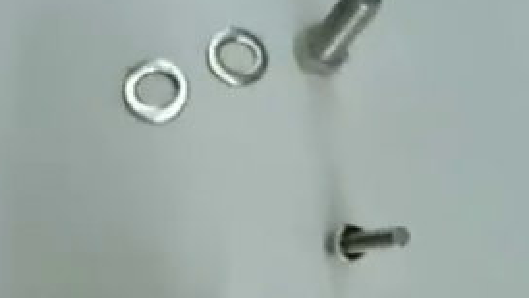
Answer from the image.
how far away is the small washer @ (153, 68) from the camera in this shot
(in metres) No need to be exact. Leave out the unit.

0.22

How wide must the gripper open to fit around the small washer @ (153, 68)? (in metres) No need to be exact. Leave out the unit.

0.03

